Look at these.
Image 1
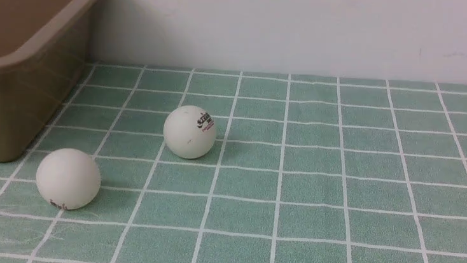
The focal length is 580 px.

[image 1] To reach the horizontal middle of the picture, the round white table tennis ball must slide right.
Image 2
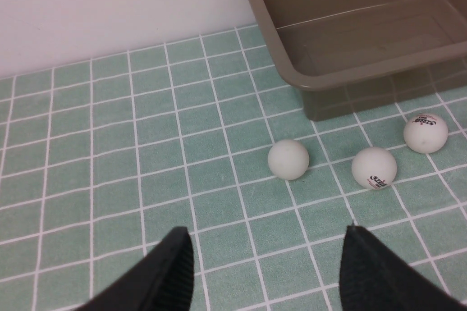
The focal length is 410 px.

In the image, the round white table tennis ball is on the right.
